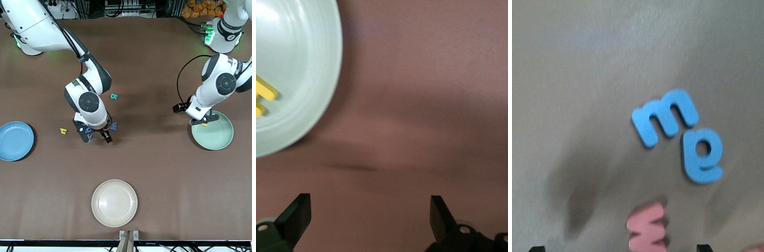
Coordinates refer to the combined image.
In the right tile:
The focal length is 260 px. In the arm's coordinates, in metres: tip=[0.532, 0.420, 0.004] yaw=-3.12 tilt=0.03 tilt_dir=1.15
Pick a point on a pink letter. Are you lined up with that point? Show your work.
Pink letter: pixel (648, 229)
Where the gripper would land: (622, 240)
Error right in the picture ~ 0.018 m
Error up in the picture ~ 0.011 m
Picture right, in the arm's axes = (cos(yaw), sin(yaw)) = (cos(-3.12), sin(-3.12)) = (-1.000, -0.022)
Picture up, in the arm's axes = (-sin(yaw), cos(yaw)) = (0.022, -1.000)
Move = error right * picture right + error up * picture up = 0.018 * (-1.000, -0.022) + 0.011 * (0.022, -1.000) = (-0.018, -0.011) m
New position = tip + move = (0.532, 0.420) + (-0.018, -0.011) = (0.514, 0.409) m
Distance to move = sqrt((-0.018)**2 + (-0.011)**2) = 0.021 m
Lined up (within 0.02 m)? 0.021 >= 0.02, so no
